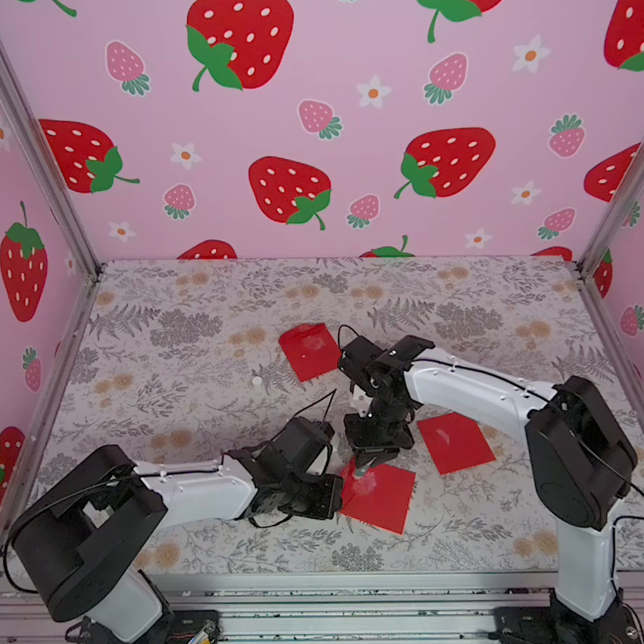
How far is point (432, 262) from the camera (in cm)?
125.1
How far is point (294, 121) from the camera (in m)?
0.997
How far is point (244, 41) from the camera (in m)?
0.891
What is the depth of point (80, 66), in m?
0.908
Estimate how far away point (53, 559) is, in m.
0.448
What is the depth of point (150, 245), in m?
1.232
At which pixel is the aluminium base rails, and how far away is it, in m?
(417, 637), 0.770 m
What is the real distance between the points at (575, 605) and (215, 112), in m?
0.947
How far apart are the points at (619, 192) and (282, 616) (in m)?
1.055
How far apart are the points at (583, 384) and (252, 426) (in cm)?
60.6
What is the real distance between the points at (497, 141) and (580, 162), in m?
0.186
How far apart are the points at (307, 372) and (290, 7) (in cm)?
65.4
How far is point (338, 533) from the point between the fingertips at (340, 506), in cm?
4.3
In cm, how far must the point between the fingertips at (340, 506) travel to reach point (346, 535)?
4.6
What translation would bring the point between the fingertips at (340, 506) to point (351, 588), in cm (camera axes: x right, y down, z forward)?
1.4, 11.2, -5.0
